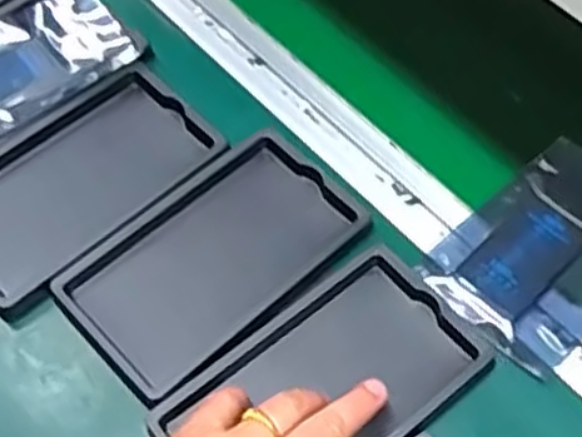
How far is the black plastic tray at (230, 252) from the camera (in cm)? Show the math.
Edges: (94, 347), (322, 173)
True span ≈ 16.0 cm
Span in pixels = √((322 - 94)² + (347 - 173)²) = 287 px
Focal length ≈ 890 px
Distance = focal length · true span / span in pixels = 890 · 16.0 / 287 = 49.6 cm
